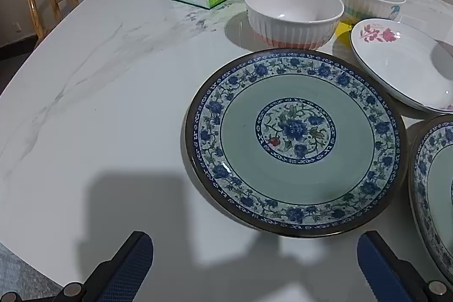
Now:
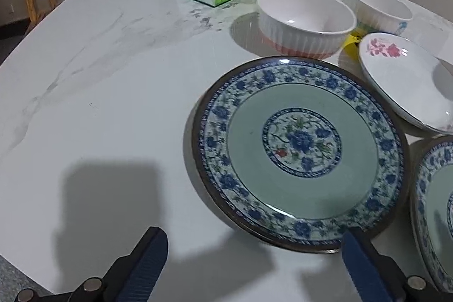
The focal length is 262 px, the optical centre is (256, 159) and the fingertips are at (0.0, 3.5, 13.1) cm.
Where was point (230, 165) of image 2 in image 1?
[223, 156]
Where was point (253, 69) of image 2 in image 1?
[244, 64]
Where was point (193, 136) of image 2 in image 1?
[187, 131]
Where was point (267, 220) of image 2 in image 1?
[260, 206]
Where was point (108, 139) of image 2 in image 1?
[112, 141]
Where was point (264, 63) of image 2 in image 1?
[255, 57]
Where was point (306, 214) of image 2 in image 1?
[299, 200]
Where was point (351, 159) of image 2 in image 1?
[346, 143]
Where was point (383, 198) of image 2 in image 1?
[380, 180]
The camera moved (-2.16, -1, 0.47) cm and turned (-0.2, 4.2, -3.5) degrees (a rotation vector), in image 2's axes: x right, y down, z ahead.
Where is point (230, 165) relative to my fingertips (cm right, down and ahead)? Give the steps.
Same point in image 1: (223, 156)
Lens distortion: small
With the camera's turn undone = (223, 156) rotated by (0.2, -4.2, 3.5) degrees = (204, 152)
Disparity in x = 204 - 230 = -26 px
Pixels from centre = 204 - 256 = -52 px
Depth = (focal length × move right - pixels from centre × move ahead) / disparity = (262 × (-2.16) - (-52) × 0.47) / (-26) = (-565.92 - (-24.44)) / (-26) = -541.48 / (-26) = 20.8 cm
Right of the camera = (x - centre x) × depth / focal length = (230 - 256) × 20.8 / 262 = -2.1 cm
Down from the camera = (y - centre y) × depth / focal length = (165 - 159) × 20.8 / 262 = 0.5 cm
From the fingertips = (right, down, depth) - fingertips = (-2.1, 0.5, 20.8) - (0.0, 3.5, 13.1) = (-2.1, -3.0, 7.7) cm
Between the fingers? no
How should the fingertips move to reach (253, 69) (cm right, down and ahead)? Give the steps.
Same point in image 1: (244, 64)
Lens distortion: small
With the camera's turn undone = (244, 64) rotated by (0.2, -4.2, 3.5) degrees = (231, 61)
Disparity in x = 231 - 253 = -22 px
Pixels from centre = 231 - 256 = -25 px
Depth = (focal length × move right - pixels from centre × move ahead) / disparity = (262 × (-2.16) - (-25) × 0.47) / (-22) = (-565.92 - (-11.75)) / (-22) = -554.17 / (-22) = 25.2 cm
Right of the camera ≈ -0.3 cm
Down from the camera ≈ -9.0 cm
From the fingertips = (right, down, depth) - fingertips = (-0.3, -9.0, 25.2) - (0.0, 3.5, 13.1) = (-0.3, -12.5, 12.1) cm
Between the fingers? no
